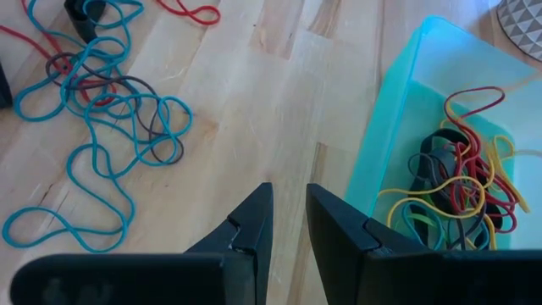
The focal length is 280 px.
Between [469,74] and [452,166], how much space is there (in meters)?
0.114

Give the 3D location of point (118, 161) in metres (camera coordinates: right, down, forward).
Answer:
(-0.115, 0.008, 0.208)

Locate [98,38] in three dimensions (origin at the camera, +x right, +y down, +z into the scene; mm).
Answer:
(-144, -95, 231)

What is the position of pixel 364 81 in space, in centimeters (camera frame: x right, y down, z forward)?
(10.0, -7.3, 29.1)

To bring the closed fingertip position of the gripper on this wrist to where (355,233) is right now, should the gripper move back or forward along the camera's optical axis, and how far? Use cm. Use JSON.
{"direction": "back", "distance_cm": 4.2}

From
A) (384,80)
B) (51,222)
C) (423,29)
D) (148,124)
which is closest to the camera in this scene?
(51,222)

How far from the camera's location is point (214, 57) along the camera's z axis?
0.261m

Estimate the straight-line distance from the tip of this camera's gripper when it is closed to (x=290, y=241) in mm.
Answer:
117

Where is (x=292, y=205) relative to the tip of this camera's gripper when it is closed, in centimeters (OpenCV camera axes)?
(0.8, 2.6, 11.6)

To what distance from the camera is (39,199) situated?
0.187 m

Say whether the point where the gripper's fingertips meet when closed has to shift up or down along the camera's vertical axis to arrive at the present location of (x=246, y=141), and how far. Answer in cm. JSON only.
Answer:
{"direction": "up", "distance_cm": 2.6}

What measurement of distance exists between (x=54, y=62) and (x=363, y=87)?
0.281m

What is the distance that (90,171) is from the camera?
0.658 ft

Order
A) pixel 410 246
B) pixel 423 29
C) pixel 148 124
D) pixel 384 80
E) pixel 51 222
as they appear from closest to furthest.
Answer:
pixel 410 246
pixel 51 222
pixel 148 124
pixel 423 29
pixel 384 80

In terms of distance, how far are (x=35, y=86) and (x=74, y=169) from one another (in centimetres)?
7.6

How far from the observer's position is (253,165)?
0.230 m

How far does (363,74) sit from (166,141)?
21.2 centimetres

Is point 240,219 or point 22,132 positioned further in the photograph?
point 22,132

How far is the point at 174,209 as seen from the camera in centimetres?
20.4

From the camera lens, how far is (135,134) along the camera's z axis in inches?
8.58

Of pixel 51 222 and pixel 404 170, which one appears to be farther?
pixel 404 170

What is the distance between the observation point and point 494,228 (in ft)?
0.776

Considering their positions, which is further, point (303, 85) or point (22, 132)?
point (303, 85)

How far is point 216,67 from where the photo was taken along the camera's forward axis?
25.8 cm

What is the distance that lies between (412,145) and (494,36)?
24.6 cm

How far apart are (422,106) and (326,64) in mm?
114

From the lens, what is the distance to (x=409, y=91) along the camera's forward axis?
0.986 ft
